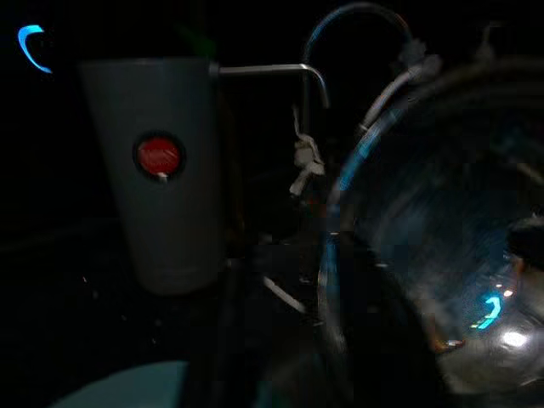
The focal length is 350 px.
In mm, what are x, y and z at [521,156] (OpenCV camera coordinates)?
(116, -20, 159)

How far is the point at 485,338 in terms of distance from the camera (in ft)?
0.53

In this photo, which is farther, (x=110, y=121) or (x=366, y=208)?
(x=110, y=121)

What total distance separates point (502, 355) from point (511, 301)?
0.084ft

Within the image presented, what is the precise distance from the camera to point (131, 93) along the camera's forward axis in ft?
0.99

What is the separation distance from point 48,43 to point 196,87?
20.6cm

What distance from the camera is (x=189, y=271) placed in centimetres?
38.5

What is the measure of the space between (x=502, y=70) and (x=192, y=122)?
0.26 m

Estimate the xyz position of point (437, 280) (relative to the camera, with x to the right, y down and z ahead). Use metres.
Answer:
(0.083, 0.041, 0.172)

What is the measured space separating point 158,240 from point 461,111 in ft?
1.00

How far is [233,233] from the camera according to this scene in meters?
0.49

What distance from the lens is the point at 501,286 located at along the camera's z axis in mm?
167

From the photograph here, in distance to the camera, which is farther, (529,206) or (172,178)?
(172,178)

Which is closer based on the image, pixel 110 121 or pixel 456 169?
pixel 456 169

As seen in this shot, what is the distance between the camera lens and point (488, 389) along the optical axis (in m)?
0.15

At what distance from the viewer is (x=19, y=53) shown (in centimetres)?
37.5

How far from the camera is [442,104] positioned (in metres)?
0.15
